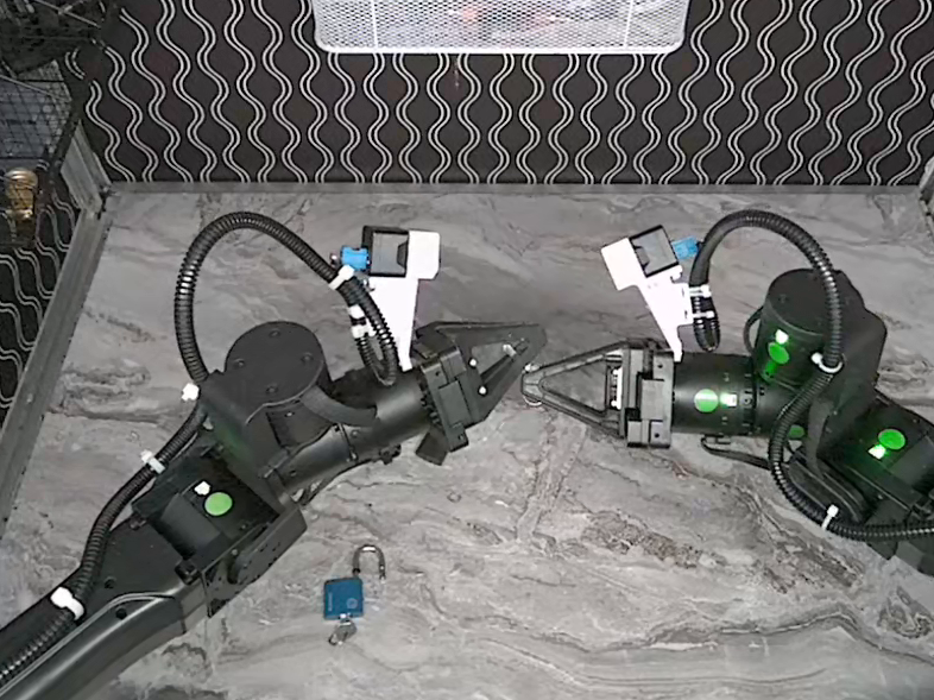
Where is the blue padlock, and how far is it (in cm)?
(342, 597), 86.3 cm
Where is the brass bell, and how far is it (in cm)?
(19, 181), 82.3 cm
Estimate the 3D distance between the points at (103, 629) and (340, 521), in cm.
46.3
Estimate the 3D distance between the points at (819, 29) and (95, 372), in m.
0.957
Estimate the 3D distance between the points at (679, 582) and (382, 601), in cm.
29.7
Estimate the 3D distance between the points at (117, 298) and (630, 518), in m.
0.675
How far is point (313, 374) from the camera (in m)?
0.499
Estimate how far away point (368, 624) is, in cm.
86.1
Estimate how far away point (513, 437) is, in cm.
99.3
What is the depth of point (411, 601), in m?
0.873
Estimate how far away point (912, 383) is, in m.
1.030
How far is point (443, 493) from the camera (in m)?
0.948
